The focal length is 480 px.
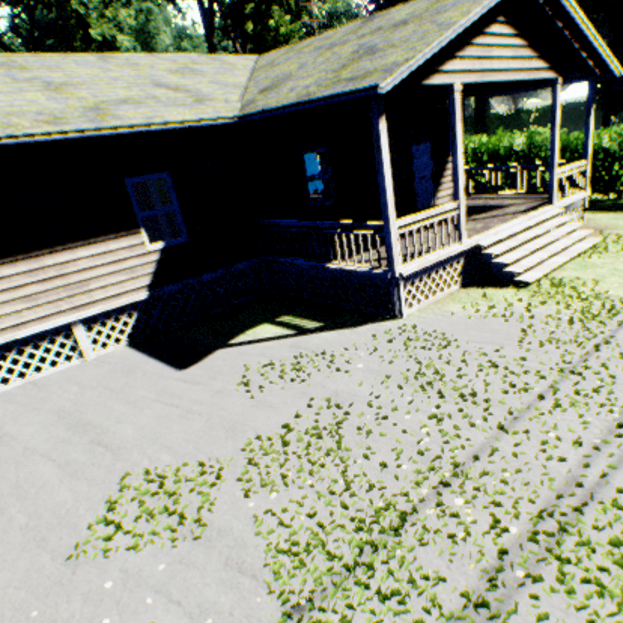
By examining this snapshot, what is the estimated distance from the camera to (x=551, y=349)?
7911 millimetres

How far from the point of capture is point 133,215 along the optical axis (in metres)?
11.8

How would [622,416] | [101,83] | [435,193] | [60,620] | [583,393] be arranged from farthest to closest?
[435,193] > [101,83] > [583,393] > [622,416] > [60,620]

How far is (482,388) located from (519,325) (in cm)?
264

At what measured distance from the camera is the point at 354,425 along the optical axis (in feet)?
22.5

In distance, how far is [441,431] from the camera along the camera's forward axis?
6.23 meters

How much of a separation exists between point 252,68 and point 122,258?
8.64m

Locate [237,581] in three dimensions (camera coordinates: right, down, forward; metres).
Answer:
(-0.72, 2.68, 4.59)

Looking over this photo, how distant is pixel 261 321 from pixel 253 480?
6.33m

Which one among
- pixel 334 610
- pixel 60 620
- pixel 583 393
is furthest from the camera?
pixel 583 393

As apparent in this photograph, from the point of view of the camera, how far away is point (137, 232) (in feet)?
39.2

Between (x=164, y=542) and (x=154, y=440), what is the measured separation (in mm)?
2416

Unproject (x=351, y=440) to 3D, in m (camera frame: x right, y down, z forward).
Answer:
(0.57, 1.81, 6.52)

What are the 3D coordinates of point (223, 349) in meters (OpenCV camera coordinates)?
(-1.83, 0.90, 10.73)

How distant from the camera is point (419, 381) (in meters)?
7.74

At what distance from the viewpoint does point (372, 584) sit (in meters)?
4.19

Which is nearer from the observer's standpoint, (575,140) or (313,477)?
(313,477)

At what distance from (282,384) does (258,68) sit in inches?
470

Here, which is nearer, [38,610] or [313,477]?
[38,610]

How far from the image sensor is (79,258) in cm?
1124

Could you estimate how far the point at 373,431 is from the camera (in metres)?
6.62

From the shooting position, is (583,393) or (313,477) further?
(583,393)

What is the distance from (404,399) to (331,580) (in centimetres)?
344
